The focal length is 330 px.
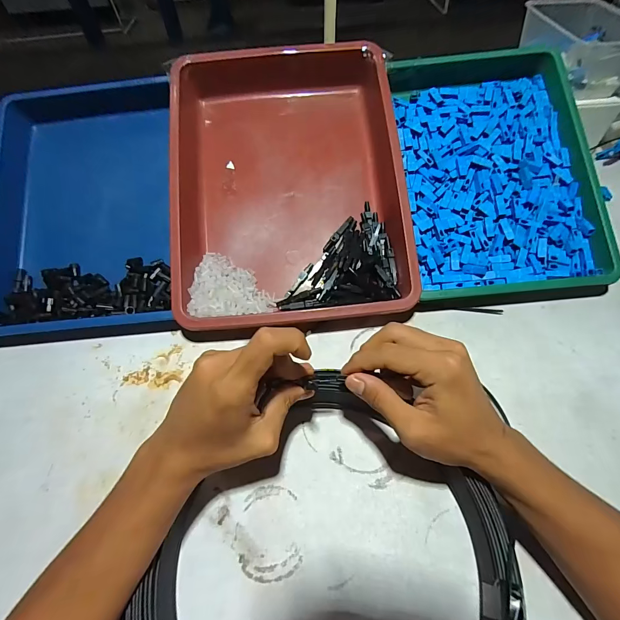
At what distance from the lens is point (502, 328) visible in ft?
1.225

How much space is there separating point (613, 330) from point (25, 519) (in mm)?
598

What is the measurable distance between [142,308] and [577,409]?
463 millimetres

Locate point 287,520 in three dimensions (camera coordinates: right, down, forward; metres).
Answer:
(-0.019, 0.174, 0.275)

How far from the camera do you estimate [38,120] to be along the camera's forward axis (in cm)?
45.4

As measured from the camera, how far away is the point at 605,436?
0.301m

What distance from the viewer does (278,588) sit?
249 millimetres

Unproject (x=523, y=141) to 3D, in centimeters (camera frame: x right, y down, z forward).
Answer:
(26.8, -21.1, 41.9)

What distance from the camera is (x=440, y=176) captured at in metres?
0.413

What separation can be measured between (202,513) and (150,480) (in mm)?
85

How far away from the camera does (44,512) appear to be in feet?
0.944

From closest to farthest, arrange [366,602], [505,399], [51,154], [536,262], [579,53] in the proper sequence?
[366,602], [505,399], [536,262], [51,154], [579,53]

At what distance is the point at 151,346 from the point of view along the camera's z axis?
0.378 meters

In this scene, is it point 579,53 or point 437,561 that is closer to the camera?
point 437,561

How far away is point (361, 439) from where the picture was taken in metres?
0.310

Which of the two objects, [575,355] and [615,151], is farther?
[615,151]

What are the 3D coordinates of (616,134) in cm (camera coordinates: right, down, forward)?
(48.2, -27.6, 52.5)

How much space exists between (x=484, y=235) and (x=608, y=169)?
0.286 meters

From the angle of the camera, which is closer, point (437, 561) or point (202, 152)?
point (437, 561)

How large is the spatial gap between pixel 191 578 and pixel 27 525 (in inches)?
6.01

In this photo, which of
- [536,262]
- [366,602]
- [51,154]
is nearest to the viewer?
[366,602]

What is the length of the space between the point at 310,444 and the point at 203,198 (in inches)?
12.60

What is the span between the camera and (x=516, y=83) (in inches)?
17.27
